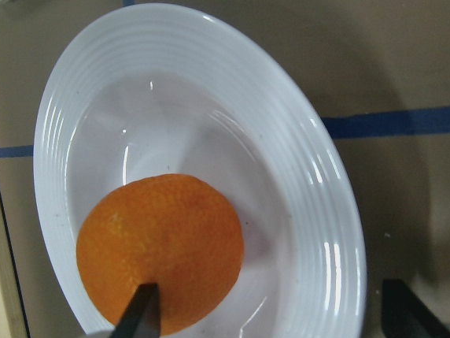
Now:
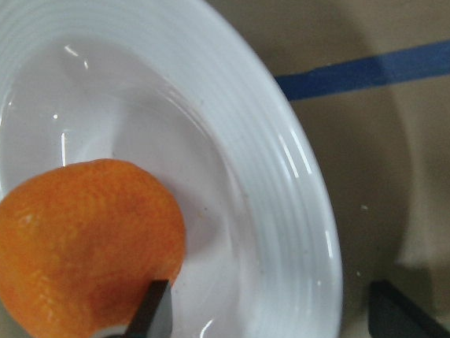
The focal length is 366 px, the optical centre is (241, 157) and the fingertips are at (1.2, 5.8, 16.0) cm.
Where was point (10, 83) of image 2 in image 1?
[89, 101]
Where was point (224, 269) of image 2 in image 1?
[264, 277]
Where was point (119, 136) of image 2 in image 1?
[176, 154]
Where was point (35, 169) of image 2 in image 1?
[98, 174]
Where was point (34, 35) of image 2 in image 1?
[117, 65]
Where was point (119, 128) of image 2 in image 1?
[176, 147]
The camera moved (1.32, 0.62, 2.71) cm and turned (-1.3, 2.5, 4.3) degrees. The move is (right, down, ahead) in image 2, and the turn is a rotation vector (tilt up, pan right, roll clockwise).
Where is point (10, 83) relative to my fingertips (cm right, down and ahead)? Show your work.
Same point in image 1: (89, 101)
Lens distortion: small
Without the rotation = (89, 101) rotated by (1.3, -2.5, -4.3) degrees = (65, 104)
Shift in x = 65 - 10 = 55 px
Pixels from centre = 65 - 241 = -176 px
Depth = (focal length · move right - pixels from centre · move ahead) / shift = (366 · 1.32 - (-176) · 2.71) / 55 = (483.12 - (-476.96)) / 55 = 960.08 / 55 = 17.5 cm
Right of the camera = (x - centre x) · depth / focal length = (10 - 241) · 17.5 / 366 = -11.0 cm
Down from the camera = (y - centre y) · depth / focal length = (83 - 157) · 17.5 / 366 = -3.5 cm
From the fingertips = (right, down, depth) - fingertips = (-11.0, -3.5, 17.5) - (1.2, 5.8, 16.0) = (-12.2, -9.3, 1.5) cm
Between the fingers? no
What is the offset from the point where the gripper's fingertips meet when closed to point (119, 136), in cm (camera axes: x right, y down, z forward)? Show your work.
Same point in image 1: (176, 154)
Lens distortion: small
Without the rotation = (176, 154) rotated by (1.3, -2.5, -4.3) degrees = (159, 151)
Shift in x = 159 - 119 = 40 px
Pixels from centre = 159 - 241 = -82 px
Depth = (focal length · move right - pixels from centre · move ahead) / shift = (366 · 1.32 - (-82) · 2.71) / 40 = (483.12 - (-222.22)) / 40 = 705.34 / 40 = 17.6 cm
Right of the camera = (x - centre x) · depth / focal length = (119 - 241) · 17.6 / 366 = -5.9 cm
Down from the camera = (y - centre y) · depth / focal length = (136 - 157) · 17.6 / 366 = -1.0 cm
From the fingertips = (right, down, depth) - fingertips = (-5.9, -1.0, 17.6) - (1.2, 5.8, 16.0) = (-7.1, -6.8, 1.6) cm
Between the fingers? no
